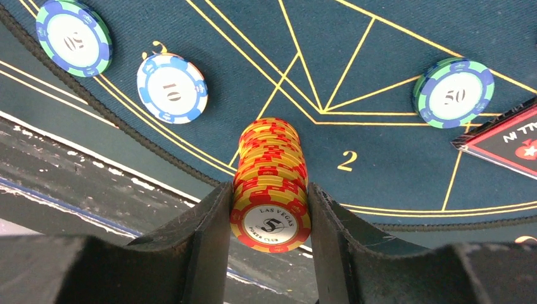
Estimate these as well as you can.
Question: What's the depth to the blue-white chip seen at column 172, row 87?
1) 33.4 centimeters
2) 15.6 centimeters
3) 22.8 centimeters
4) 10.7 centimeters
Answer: 2

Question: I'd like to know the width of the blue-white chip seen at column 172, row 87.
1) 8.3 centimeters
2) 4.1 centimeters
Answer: 2

